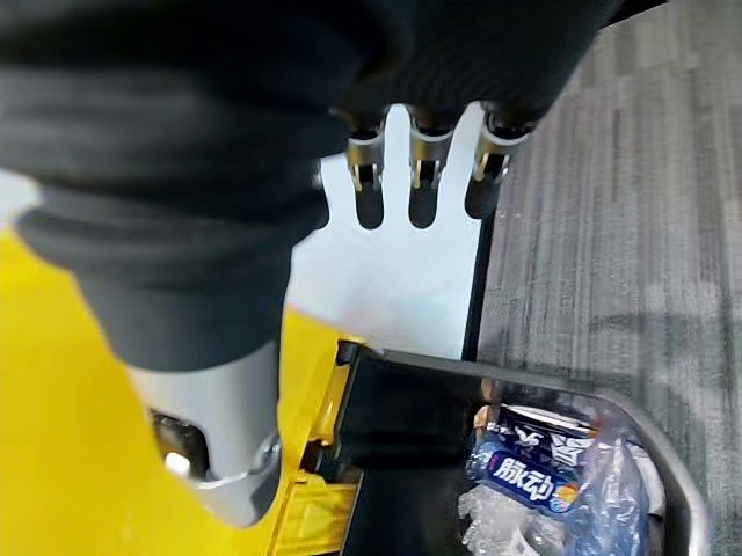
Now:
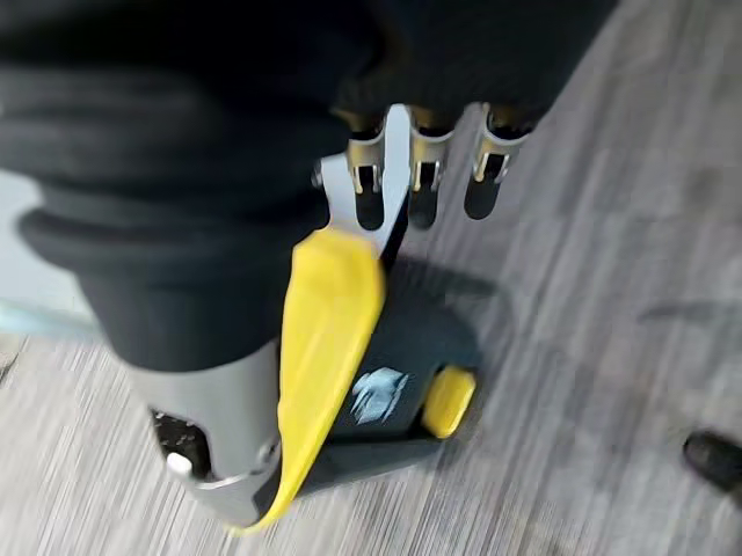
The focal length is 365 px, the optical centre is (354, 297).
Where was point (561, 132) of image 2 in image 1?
[681, 212]
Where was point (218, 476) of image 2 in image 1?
on the gripper
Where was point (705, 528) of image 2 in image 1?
out of view
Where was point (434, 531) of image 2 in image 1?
out of view
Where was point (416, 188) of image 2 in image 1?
on the gripper
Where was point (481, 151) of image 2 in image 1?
on the gripper
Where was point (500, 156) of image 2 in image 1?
on the gripper
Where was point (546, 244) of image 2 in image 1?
[721, 347]
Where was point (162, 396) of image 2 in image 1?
on the gripper
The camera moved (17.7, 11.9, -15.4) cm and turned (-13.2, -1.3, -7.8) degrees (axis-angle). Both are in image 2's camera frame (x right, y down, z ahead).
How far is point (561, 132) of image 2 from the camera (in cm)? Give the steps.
In image 1: (681, 212)
Lens distortion: small
With the camera's turn undone = (681, 212) rotated by (13.2, 1.3, 7.8) degrees = (736, 166)
Disparity in x = 736 − 561 = 175 px
Pixels from centre = 736 − 354 = 382 px
Depth = (focal length × move right − pixels from centre × move ahead) ÷ disparity = (365 × 17.7 − 382 × (-15.4)) ÷ 175 = (6460.5 − (-5882.8)) ÷ 175 = 12343.3 ÷ 175 = 70.5 cm
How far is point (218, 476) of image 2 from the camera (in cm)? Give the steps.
In image 1: it moves with the camera, so can't triangulate
Estimated depth ≈ 7.3 cm
